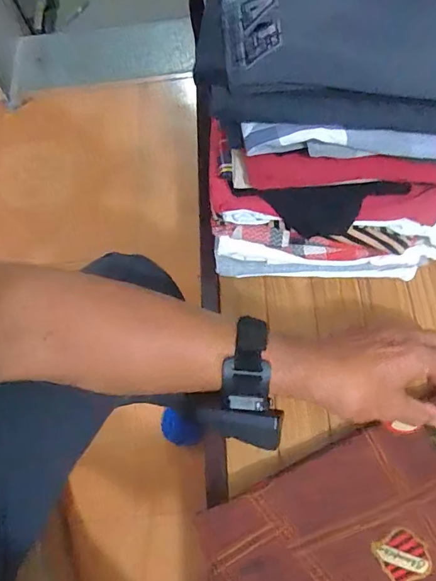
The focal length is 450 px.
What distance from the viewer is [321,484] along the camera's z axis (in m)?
0.379

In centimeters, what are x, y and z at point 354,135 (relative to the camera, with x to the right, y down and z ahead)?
(9.4, -10.4, 29.8)

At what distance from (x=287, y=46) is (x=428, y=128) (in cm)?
11.0

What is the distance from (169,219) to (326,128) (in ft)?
2.584

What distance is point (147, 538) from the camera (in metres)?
0.745

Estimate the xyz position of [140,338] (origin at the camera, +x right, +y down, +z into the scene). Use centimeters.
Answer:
(-5.4, 3.5, 32.5)

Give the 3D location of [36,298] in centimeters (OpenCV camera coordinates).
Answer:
(-11.5, 0.5, 29.6)

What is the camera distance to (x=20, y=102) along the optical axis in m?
1.178

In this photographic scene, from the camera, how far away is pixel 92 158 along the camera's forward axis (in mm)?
1167

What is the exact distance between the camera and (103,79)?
1286mm

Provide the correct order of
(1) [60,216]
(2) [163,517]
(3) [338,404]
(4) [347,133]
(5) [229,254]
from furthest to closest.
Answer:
1. (1) [60,216]
2. (2) [163,517]
3. (5) [229,254]
4. (3) [338,404]
5. (4) [347,133]

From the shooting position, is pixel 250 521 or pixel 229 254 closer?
pixel 250 521

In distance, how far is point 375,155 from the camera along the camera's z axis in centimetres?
30.9

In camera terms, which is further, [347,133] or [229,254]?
[229,254]

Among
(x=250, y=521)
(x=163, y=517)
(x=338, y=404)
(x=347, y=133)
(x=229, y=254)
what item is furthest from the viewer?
(x=163, y=517)

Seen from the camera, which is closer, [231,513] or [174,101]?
[231,513]

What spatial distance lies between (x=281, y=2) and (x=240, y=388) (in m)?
0.271

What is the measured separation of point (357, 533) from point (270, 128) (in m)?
0.327

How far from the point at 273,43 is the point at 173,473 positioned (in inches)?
27.80

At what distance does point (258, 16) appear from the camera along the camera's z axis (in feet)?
0.986

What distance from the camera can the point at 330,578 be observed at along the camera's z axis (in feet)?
1.144

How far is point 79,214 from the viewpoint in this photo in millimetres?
1092

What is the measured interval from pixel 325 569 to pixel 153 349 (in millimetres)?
228
